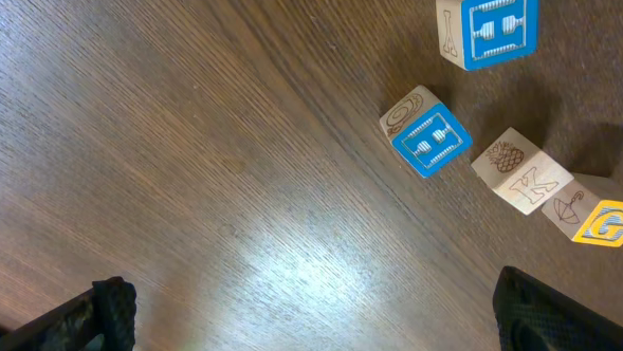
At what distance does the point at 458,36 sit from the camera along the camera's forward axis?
14.6 centimetres

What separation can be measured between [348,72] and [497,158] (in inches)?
3.75

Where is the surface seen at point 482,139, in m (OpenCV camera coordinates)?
(0.099, -0.021, 0.200)

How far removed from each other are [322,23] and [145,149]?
12.3 cm

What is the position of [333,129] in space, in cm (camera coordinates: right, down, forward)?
(1.2, -2.6, 19.6)

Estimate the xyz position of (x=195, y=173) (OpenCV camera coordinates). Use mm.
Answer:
(-71, -1, 209)

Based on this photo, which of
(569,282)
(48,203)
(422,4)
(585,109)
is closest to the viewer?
(422,4)

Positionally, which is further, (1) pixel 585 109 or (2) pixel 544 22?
(1) pixel 585 109

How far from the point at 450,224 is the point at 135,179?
205 millimetres

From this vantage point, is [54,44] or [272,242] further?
[272,242]

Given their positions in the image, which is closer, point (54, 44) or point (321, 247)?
point (54, 44)

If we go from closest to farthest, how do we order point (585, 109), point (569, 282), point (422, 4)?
point (422, 4) → point (585, 109) → point (569, 282)

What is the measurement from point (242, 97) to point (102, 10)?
7.8 centimetres

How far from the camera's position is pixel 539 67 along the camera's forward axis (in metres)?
0.180

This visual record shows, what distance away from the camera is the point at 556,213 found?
21.4 centimetres

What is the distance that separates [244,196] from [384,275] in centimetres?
12.0

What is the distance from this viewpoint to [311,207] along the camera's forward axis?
22.3cm

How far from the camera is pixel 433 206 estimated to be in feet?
0.736

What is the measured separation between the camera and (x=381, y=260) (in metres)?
0.248

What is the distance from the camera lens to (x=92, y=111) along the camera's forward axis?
0.188m

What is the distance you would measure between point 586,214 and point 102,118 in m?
0.278

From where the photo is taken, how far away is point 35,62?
0.174 meters

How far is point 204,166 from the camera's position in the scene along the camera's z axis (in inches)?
8.12
